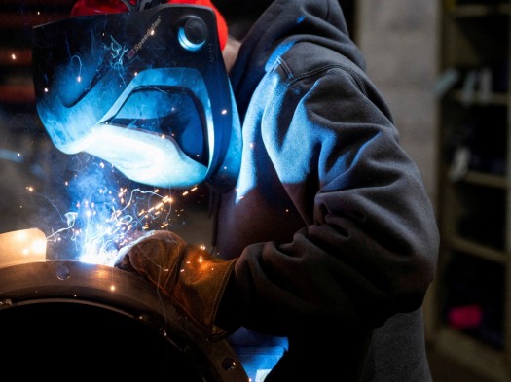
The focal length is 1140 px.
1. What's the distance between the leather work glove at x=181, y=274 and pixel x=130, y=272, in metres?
0.08
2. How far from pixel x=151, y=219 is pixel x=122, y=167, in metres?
0.10
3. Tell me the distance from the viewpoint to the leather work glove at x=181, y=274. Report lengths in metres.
1.69
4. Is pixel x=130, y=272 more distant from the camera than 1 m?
Yep
